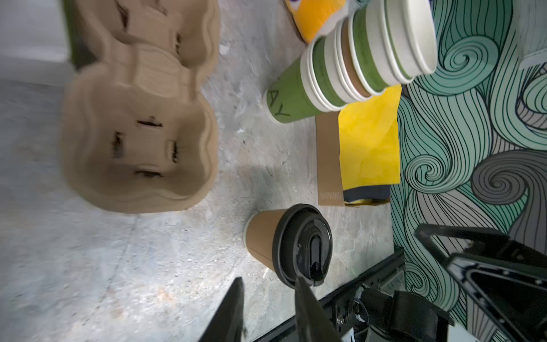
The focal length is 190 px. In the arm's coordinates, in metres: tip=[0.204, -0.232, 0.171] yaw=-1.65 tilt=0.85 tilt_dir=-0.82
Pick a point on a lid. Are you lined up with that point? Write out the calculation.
Lid: at (302, 238)
Where the gripper would land if lowered vertically: (180, 237)
Offset right in the picture ≈ 0.096 m
Offset up in the picture ≈ 0.003 m
Picture right, in the arm's axes = (cos(yaw), sin(yaw)) = (cos(-1.65), sin(-1.65)) = (-0.079, -0.997)
Picture up, in the arm's axes = (-sin(yaw), cos(yaw)) = (0.997, -0.079)
Move = offset right × picture right + offset up × picture up = 0.096 × (-0.079, -0.997) + 0.003 × (0.997, -0.079) = (-0.005, -0.096) m
New position = tip + move = (0.204, -0.232) + (-0.005, -0.096) = (0.199, -0.328) m
Distance to move = √((-0.005)² + (-0.096)²) = 0.096 m
Lined up (within 0.02 m)? 0.096 ≥ 0.02, so no
